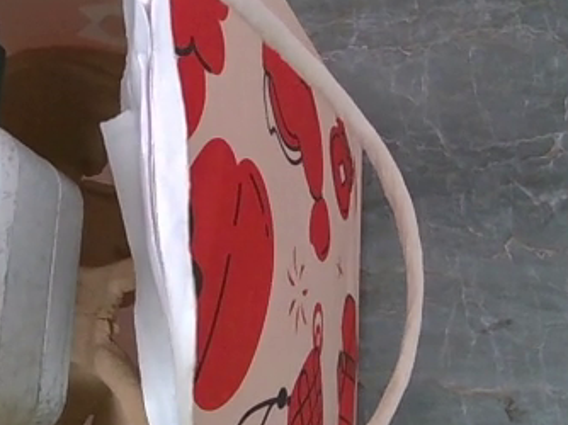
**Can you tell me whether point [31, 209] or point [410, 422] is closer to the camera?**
Point [31, 209]

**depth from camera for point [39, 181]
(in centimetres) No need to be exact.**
Roughly 9 cm

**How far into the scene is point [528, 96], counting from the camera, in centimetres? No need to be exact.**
Roughly 35 cm

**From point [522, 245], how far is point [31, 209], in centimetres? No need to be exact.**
Roughly 28 cm

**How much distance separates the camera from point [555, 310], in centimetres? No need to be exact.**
Roughly 32 cm

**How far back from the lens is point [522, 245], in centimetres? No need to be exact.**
Roughly 33 cm

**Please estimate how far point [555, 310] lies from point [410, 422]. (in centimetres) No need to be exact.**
Roughly 8 cm

